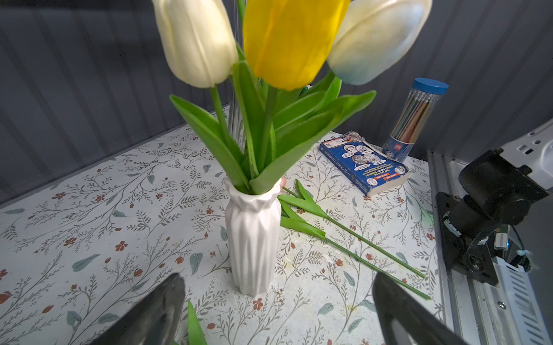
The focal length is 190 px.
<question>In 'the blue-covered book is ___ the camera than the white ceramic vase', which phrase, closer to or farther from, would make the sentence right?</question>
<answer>Farther from</answer>
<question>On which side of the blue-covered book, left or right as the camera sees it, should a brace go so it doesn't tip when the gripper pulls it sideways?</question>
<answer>Left</answer>
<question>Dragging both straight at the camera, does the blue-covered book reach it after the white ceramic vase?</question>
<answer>Yes</answer>
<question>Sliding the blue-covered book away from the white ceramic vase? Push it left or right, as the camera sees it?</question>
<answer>Right</answer>
